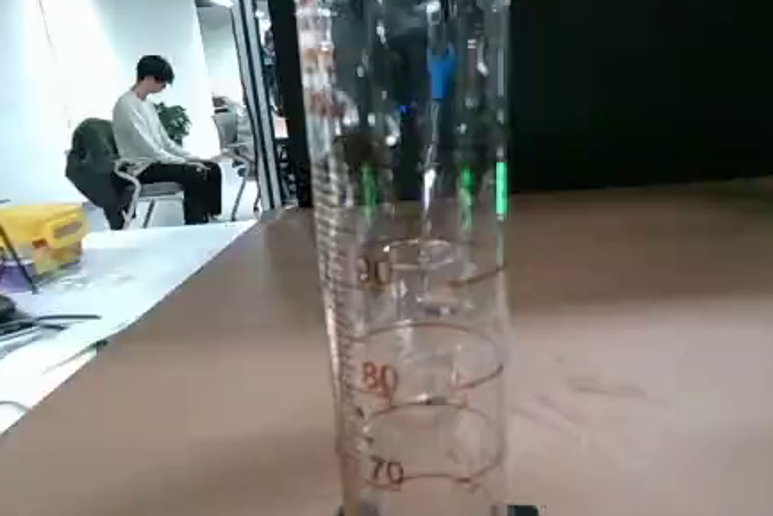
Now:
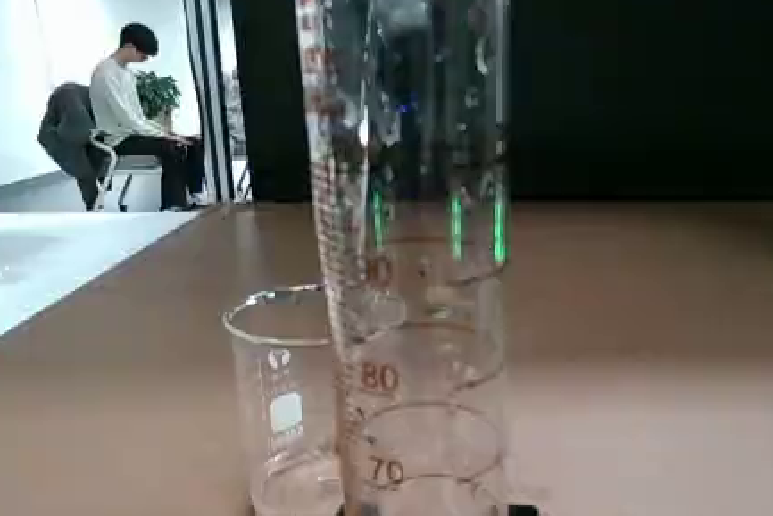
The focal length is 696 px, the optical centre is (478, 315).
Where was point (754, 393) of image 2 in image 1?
[744, 312]
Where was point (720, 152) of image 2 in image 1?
[713, 136]
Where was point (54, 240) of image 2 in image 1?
[138, 250]
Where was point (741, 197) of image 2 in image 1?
[735, 174]
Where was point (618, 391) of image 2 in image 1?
[639, 318]
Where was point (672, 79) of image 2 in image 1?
[665, 74]
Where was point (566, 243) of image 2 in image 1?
[583, 221]
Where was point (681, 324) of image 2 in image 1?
[685, 272]
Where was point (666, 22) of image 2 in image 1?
[657, 24]
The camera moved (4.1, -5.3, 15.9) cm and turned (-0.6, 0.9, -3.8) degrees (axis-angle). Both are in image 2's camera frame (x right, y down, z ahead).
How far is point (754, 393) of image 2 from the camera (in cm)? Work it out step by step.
Match in image 1: (744, 312)
Lens distortion: small
Corrected for the turn = (744, 312) rotated by (0.6, -0.9, 3.8) degrees = (731, 322)
Disparity in y = 322 - 393 = -71 px
Pixels from centre = 322 - 315 = 7 px
Depth = (focal length · move down - pixels from centre · move ahead) / disparity = (696 · (-5.3) - 7 · 15.9) / (-71) = (-3688.8 - 111.3) / (-71) = -3800.1 / (-71) = 53.5 cm
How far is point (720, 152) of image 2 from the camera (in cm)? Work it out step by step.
Match in image 1: (713, 136)
Lens distortion: small
Corrected for the turn = (713, 136) rotated by (0.6, -0.9, 3.8) degrees = (713, 145)
Disparity in x = 713 - 720 = -7 px, too small to triangulate
Depth by eye ≈ 132.6 cm
